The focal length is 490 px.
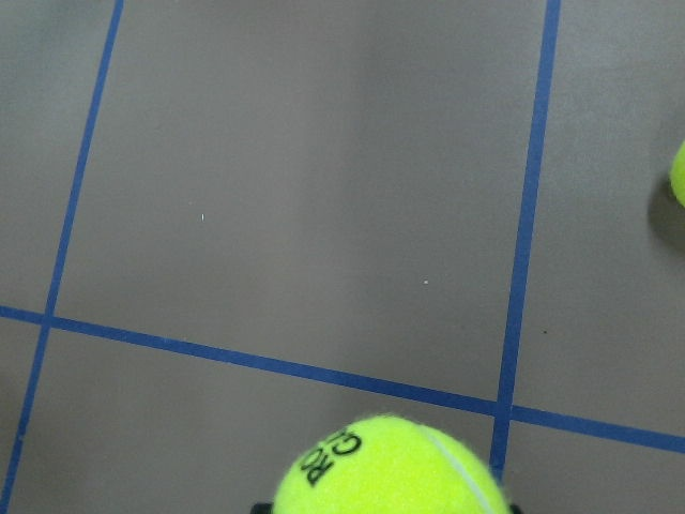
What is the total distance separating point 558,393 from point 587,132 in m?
0.187

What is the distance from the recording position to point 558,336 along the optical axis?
1.116ft

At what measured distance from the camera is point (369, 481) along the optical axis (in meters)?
0.120

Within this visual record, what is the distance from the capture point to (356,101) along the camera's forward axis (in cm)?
40.6

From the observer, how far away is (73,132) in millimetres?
476

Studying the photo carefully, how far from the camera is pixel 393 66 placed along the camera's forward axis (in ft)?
1.322

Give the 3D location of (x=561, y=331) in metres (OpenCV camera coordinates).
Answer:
(0.151, 0.053, 0.340)

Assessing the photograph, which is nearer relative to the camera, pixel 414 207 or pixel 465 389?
pixel 465 389

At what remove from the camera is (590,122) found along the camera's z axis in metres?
0.357

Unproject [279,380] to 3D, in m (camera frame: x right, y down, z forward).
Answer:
(-0.049, 0.098, 0.385)

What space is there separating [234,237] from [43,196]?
20.9cm

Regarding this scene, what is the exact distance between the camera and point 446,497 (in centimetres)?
11.6

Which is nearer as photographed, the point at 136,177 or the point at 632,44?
the point at 632,44

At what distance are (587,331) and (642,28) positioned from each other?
225mm

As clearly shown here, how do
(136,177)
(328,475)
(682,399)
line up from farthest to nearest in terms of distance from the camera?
(136,177), (682,399), (328,475)

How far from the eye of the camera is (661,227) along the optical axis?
0.335 m

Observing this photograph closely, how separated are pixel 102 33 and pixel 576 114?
44.3 centimetres

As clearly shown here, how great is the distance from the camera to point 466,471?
4.93 inches

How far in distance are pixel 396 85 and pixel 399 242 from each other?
13.0 centimetres

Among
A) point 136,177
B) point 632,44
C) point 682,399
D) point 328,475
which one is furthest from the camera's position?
point 136,177

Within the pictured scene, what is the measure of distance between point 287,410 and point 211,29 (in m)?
0.345

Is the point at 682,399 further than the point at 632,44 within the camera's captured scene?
No

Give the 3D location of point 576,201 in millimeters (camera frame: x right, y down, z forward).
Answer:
(166, -38, 351)
